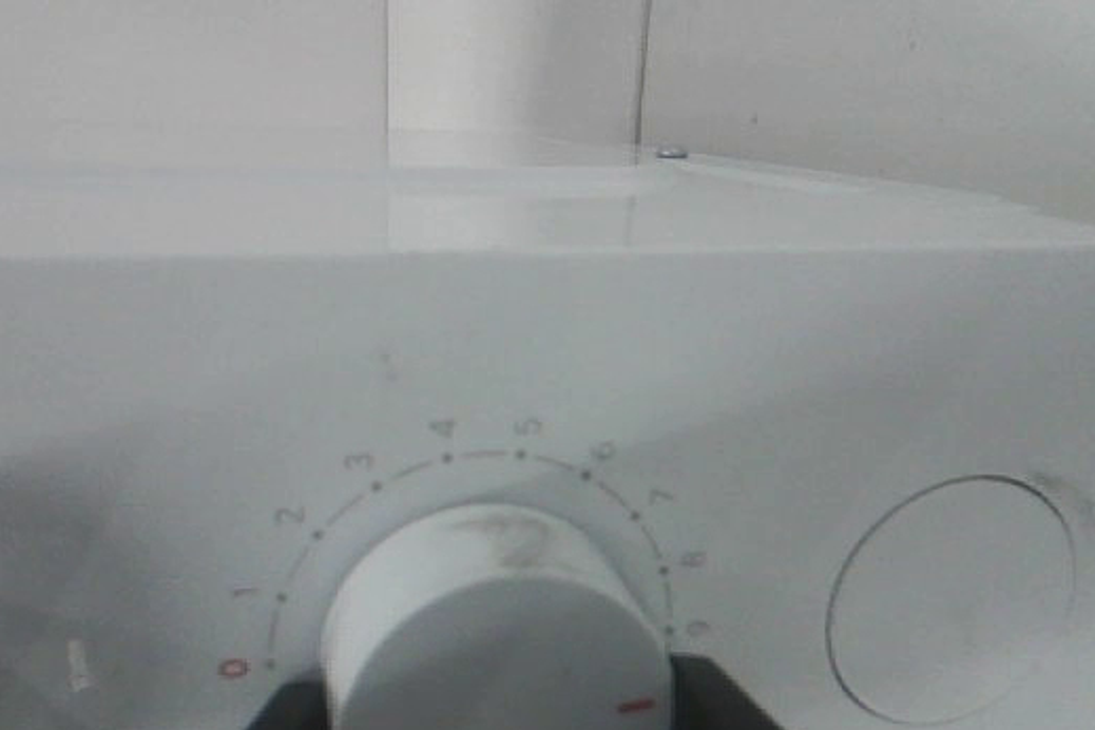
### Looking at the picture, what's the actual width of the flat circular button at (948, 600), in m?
Measured across, the flat circular button at (948, 600) comes to 0.034 meters.

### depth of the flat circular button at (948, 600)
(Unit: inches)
The camera sees the flat circular button at (948, 600) at a depth of 5.3 inches.

